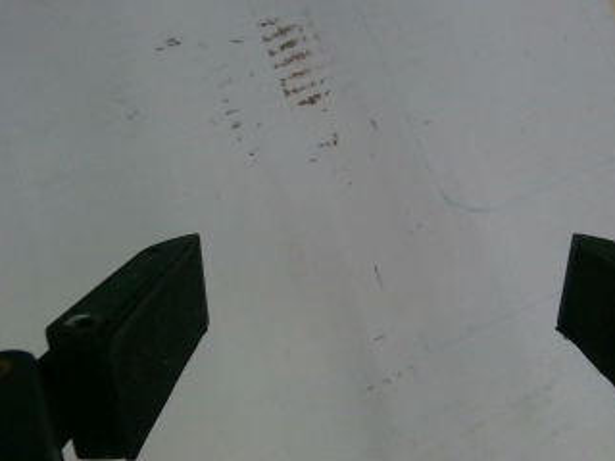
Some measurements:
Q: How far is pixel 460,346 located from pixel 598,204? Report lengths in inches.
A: around 6 inches
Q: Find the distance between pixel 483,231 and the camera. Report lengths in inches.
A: around 11 inches
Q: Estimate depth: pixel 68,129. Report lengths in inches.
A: around 11 inches
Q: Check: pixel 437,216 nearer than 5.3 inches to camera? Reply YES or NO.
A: NO
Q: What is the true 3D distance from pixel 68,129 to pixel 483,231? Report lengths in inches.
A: around 11 inches
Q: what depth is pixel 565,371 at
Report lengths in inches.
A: around 11 inches
